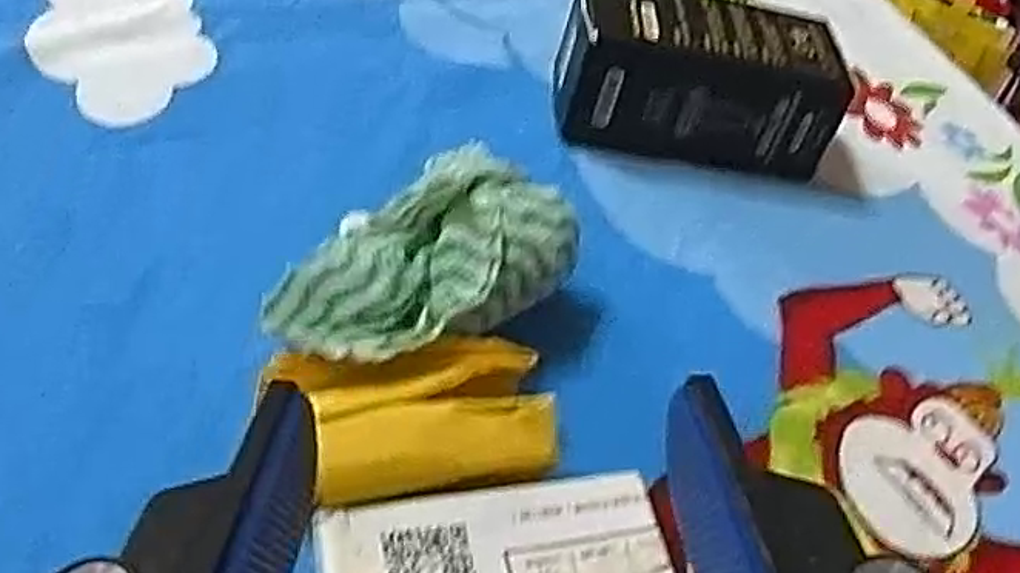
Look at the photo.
- What's the camera depth reading for the green rag seen at x=476, y=239?
A) 20.1 centimeters B) 32.1 centimeters
- A) 20.1 centimeters
- In this picture, how far from the camera is the black box seen at x=664, y=73?
A) 38.7 centimeters B) 56.4 centimeters C) 26.6 centimeters
- C) 26.6 centimeters
- I need the width of the green rag seen at x=476, y=239.
A) 3.1 centimeters B) 1.7 centimeters
- A) 3.1 centimeters
